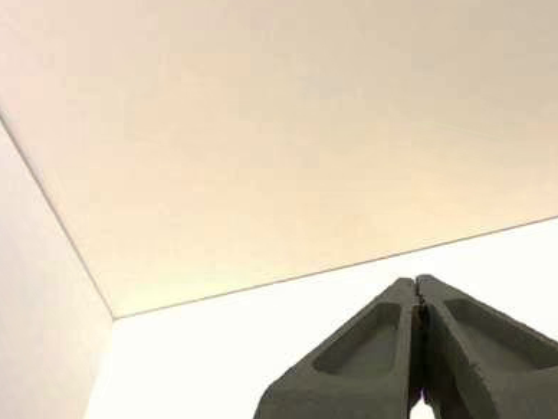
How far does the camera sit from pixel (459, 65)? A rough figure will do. Around 0.53 m
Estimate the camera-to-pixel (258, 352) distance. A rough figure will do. Around 0.58 m
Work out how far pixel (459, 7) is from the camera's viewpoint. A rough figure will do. Around 0.50 m
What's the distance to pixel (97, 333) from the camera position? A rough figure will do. Around 0.65 m
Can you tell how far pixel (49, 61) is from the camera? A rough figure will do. Around 0.55 m
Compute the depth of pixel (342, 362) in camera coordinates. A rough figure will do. Around 0.09 m
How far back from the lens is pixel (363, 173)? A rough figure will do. Around 0.59 m
